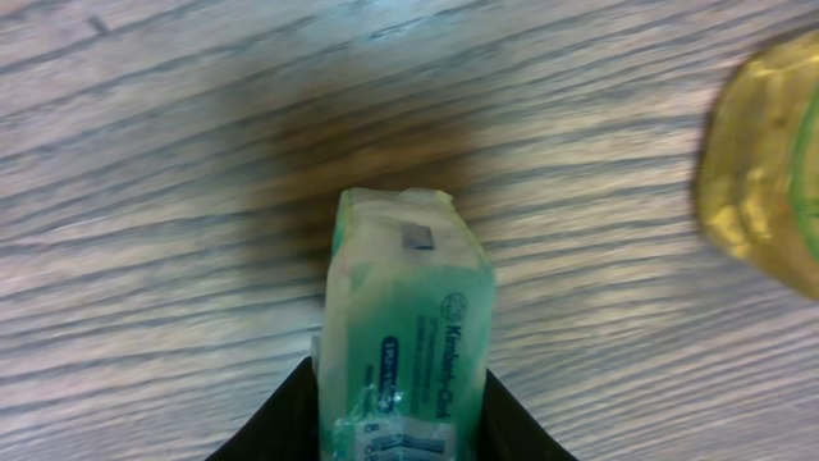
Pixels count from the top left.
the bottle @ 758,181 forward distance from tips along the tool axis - 0.02 metres.
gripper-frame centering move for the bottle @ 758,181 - 0.08 metres right, 0.04 metres up.
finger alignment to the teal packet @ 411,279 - 0.00 metres right, 0.04 metres up.
